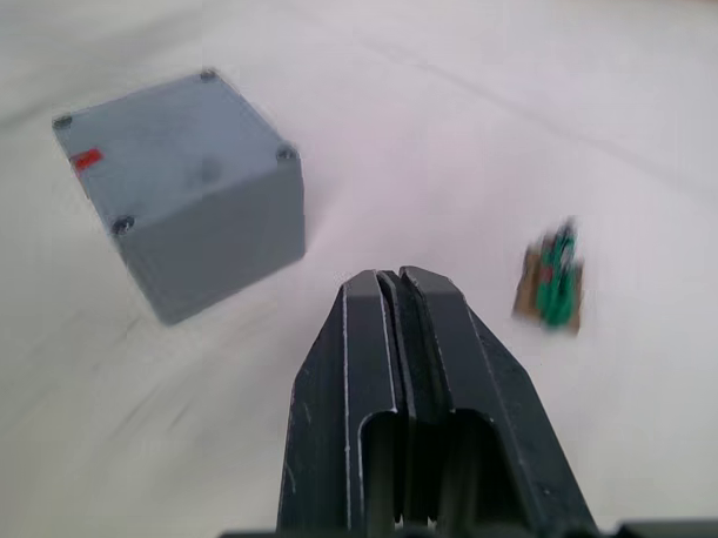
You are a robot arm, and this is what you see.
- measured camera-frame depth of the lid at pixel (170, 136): 17 cm
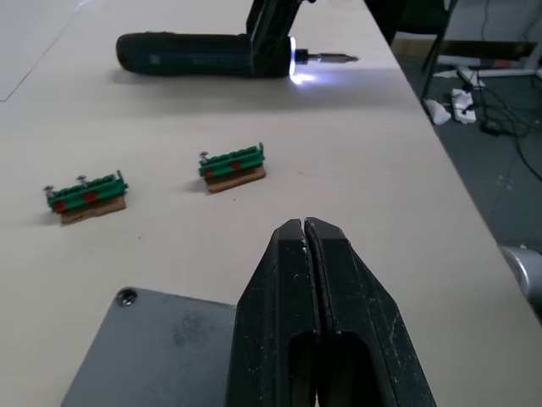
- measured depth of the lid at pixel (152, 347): 12 cm
